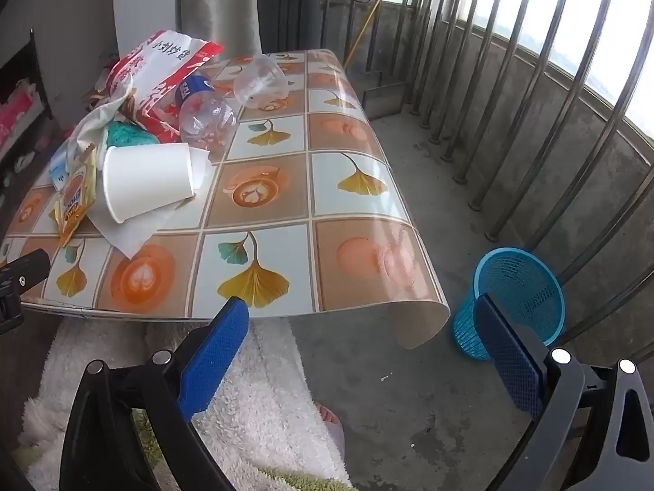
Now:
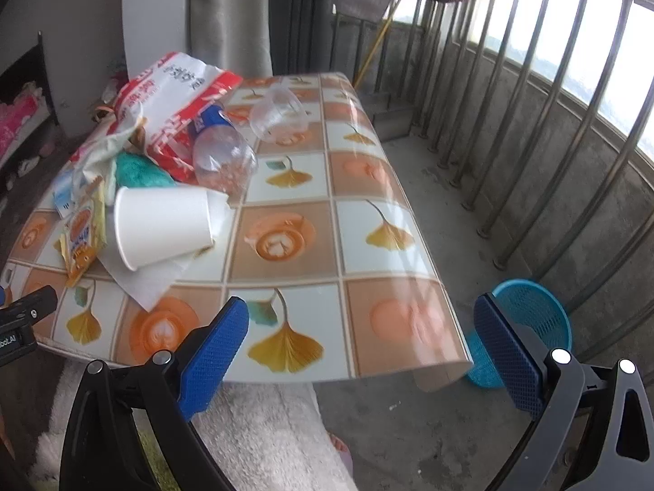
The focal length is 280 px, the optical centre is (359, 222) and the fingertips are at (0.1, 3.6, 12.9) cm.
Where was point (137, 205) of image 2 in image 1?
[124, 161]
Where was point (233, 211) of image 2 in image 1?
[215, 167]
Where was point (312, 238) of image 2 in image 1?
[286, 185]
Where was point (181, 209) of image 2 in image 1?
[165, 162]
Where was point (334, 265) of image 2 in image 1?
[305, 208]
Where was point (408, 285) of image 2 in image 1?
[378, 226]
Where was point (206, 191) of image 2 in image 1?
[188, 146]
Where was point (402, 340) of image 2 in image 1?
[369, 276]
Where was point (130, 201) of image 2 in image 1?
[117, 157]
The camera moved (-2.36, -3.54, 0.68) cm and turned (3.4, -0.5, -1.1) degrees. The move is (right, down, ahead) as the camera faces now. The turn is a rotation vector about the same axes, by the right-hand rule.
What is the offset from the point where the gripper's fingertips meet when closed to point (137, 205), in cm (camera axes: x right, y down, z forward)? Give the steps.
Same point in image 1: (124, 161)
Lens distortion: too large to triangulate
Estimated depth ≈ 17.3 cm
Right of the camera ≈ -17.9 cm
Down from the camera ≈ -1.3 cm
Offset = (right, down, depth) − fingertips = (-17.9, -1.3, 17.3) − (0.1, 3.6, 12.9) = (-18.0, -4.9, 4.4) cm
Between the fingers? no
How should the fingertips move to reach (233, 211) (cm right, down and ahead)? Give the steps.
Same point in image 1: (215, 167)
Lens distortion: too large to triangulate
Estimated depth ≈ 27.2 cm
Right of the camera ≈ -13.2 cm
Down from the camera ≈ -1.1 cm
Offset = (right, down, depth) − fingertips = (-13.2, -1.1, 27.2) − (0.1, 3.6, 12.9) = (-13.3, -4.7, 14.3) cm
Between the fingers? no
